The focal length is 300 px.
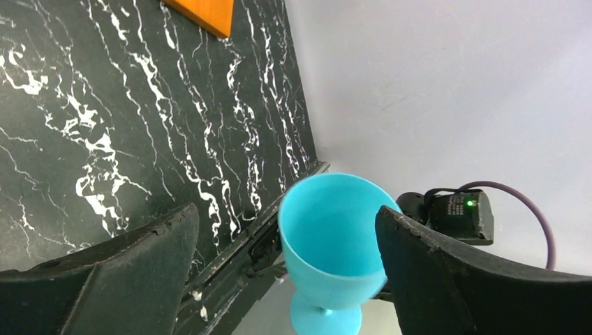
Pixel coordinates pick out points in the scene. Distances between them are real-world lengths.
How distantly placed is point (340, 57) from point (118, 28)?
489 mm

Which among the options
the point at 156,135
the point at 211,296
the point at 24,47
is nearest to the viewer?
the point at 24,47

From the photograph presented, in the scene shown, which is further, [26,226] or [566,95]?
[566,95]

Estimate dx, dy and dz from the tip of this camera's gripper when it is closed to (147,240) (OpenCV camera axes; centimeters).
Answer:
(-4.2, 0.4, -5.7)

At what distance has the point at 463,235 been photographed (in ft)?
1.17

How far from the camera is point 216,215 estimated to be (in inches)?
19.89

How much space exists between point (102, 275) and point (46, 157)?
308mm

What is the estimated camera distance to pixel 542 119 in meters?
0.58

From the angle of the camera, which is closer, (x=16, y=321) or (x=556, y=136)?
(x=16, y=321)

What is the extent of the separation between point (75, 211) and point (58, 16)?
0.20 m

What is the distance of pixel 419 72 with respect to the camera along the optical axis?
25.39 inches

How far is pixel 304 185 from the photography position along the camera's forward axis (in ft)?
0.71

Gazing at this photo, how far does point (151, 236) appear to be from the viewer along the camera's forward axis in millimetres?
95

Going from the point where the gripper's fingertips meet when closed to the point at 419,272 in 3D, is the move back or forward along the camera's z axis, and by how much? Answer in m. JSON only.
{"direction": "back", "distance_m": 0.055}

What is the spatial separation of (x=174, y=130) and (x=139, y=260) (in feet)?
1.22

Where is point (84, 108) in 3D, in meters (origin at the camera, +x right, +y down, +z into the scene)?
(-0.227, -0.068, 0.329)

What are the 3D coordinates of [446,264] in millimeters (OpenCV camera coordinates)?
(41, 25, 78)

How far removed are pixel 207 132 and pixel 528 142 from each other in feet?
2.08

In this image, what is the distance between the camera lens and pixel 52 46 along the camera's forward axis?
0.30 meters

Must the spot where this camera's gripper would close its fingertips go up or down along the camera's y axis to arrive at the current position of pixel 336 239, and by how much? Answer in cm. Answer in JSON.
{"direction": "down", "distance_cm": 3.9}

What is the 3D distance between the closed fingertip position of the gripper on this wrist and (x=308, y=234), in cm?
10.2

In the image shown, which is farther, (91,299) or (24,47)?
(24,47)

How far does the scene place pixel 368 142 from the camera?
2.541 feet

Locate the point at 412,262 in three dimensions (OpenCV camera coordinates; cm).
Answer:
(4.1, 3.0, 10.0)

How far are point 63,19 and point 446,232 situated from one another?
1.616 feet

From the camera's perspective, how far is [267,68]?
61.4 centimetres

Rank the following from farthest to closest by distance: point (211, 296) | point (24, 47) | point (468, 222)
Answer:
point (211, 296) → point (468, 222) → point (24, 47)
